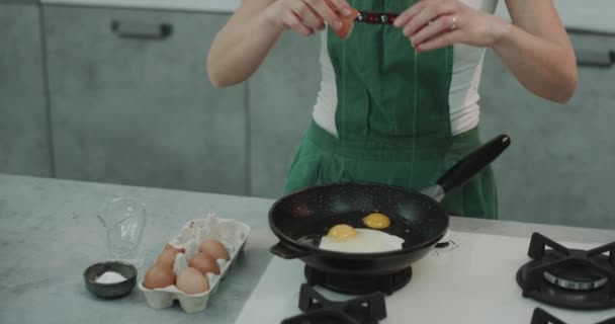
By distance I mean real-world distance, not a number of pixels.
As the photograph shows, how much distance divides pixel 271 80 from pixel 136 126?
55 centimetres

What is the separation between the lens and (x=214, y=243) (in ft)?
3.82

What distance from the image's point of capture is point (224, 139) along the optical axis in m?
2.76

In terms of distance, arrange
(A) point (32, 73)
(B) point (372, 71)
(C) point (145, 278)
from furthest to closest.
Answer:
(A) point (32, 73)
(B) point (372, 71)
(C) point (145, 278)

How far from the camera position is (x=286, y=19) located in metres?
1.27

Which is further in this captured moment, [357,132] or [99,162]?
[99,162]

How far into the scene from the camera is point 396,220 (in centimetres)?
125

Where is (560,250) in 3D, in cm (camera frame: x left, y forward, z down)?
(-38, 117, 13)

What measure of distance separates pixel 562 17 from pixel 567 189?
57 cm

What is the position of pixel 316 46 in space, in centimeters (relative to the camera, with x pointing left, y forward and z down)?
(-3, 255, -38)

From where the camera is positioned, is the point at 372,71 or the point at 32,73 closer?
the point at 372,71

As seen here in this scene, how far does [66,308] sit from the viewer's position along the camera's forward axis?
109cm

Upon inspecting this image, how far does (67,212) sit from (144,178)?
4.94 feet

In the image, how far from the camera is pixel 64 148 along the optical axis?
9.68 ft

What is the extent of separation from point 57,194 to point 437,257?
719 millimetres

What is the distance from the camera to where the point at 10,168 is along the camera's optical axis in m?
3.03

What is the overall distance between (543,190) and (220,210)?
149cm

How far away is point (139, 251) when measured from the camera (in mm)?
1255

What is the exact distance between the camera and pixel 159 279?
1067mm

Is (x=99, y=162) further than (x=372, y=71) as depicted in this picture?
Yes

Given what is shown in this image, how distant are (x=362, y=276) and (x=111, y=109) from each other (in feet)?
6.33

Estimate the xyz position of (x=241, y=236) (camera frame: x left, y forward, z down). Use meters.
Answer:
(0.10, 1.24, 0.12)

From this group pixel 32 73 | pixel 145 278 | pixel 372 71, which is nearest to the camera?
pixel 145 278
